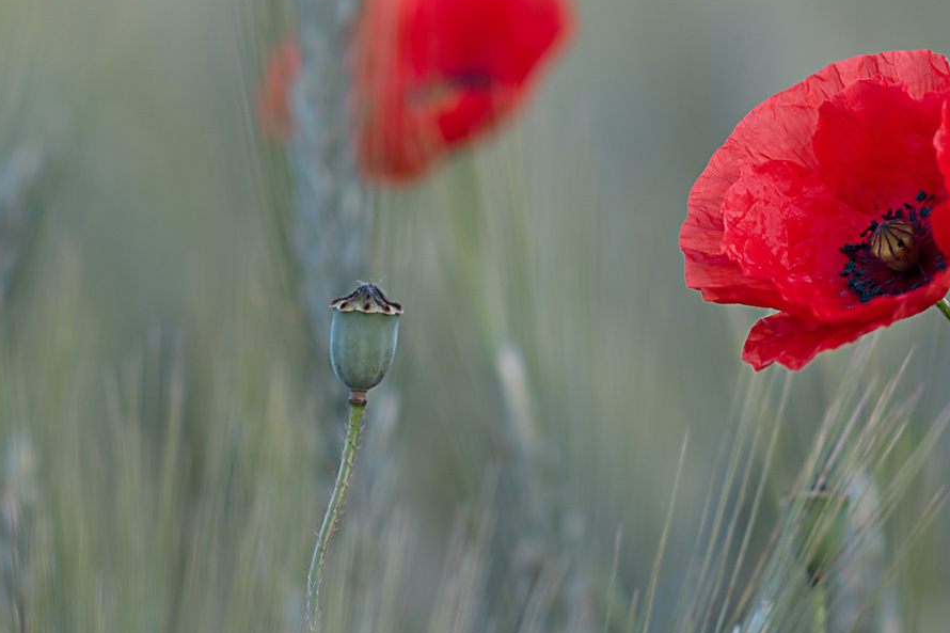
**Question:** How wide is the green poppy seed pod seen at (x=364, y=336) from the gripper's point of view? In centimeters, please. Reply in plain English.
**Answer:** The green poppy seed pod seen at (x=364, y=336) is roughly 1.0 centimeters across.

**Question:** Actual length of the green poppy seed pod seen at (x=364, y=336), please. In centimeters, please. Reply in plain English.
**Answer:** The longest measurement of the green poppy seed pod seen at (x=364, y=336) is around 1.7 centimeters.

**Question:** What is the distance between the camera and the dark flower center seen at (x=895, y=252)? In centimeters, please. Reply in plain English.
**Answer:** The camera sees the dark flower center seen at (x=895, y=252) at a depth of 25.6 centimeters.

